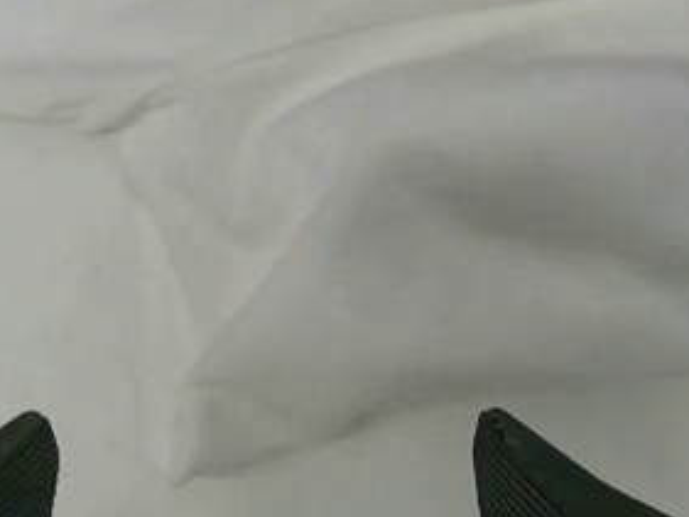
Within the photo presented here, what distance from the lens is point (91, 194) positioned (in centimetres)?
27.2

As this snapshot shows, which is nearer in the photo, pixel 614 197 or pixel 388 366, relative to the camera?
pixel 614 197

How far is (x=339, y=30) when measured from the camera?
0.237m

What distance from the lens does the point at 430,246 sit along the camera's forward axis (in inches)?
9.31

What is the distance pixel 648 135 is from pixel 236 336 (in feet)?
0.380

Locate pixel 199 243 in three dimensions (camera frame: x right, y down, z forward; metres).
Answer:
(-0.039, -0.004, 0.260)

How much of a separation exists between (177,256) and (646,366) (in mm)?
124

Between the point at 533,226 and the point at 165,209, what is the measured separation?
9.9 centimetres

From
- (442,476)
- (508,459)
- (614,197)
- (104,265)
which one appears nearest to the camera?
(508,459)

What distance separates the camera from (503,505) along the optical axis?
0.424 ft

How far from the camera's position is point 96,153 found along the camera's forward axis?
269 millimetres

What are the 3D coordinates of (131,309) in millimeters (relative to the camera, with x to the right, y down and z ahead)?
(-61, 15, 271)

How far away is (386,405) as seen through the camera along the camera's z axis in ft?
0.806

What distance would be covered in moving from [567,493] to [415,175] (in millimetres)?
135

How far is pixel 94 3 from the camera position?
0.262 metres

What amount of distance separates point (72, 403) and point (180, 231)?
66mm

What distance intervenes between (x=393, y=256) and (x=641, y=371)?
0.210 feet

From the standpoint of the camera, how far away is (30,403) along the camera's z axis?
0.289 metres

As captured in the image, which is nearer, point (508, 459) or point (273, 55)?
point (508, 459)

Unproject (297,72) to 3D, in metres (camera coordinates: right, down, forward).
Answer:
(-0.012, -0.046, 0.243)

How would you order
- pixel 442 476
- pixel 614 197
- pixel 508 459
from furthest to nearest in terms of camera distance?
1. pixel 442 476
2. pixel 614 197
3. pixel 508 459

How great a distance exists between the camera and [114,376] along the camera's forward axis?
0.276m

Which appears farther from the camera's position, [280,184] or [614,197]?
[280,184]
